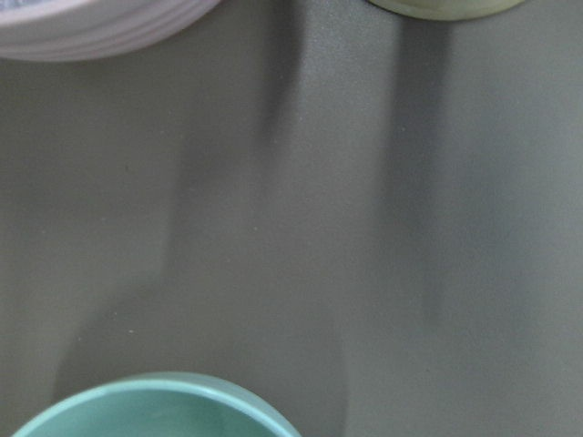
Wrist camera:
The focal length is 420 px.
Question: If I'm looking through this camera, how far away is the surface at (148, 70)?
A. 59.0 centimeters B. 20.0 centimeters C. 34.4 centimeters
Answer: B

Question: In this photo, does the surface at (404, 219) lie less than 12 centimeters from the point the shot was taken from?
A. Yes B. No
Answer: B

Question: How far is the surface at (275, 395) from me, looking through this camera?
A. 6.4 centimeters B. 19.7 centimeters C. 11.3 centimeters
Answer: B

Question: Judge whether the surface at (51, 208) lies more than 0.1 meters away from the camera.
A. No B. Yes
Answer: B

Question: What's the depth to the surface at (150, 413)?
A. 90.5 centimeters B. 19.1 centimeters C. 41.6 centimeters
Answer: B

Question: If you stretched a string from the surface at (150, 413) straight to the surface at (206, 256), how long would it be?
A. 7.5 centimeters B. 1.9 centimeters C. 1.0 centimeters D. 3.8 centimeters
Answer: A

